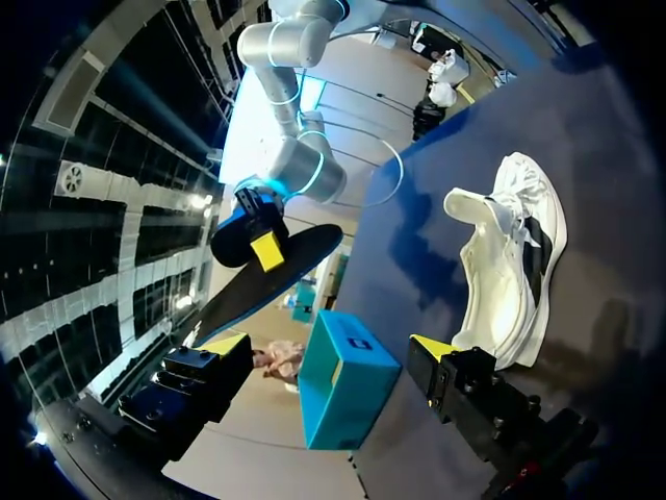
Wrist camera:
How much farther away does the spot at pixel 426,243 sit than the shoe at 510,261? Tell me briefly. Answer: Looks like 32.9 cm.
From the spot at pixel 426,243, how far is the shoe at 510,261? Tell me briefly. Answer: Straight line: 33.6 cm.
Give me the range from the camera to the spot at pixel 518,273. Tell me briefly. Answer: Estimated at 14.9 cm.
Please identify which of the spot at pixel 319,93 and the spot at pixel 173,285 is nearest the camera. Answer in a sentence. Answer: The closer one is the spot at pixel 319,93.
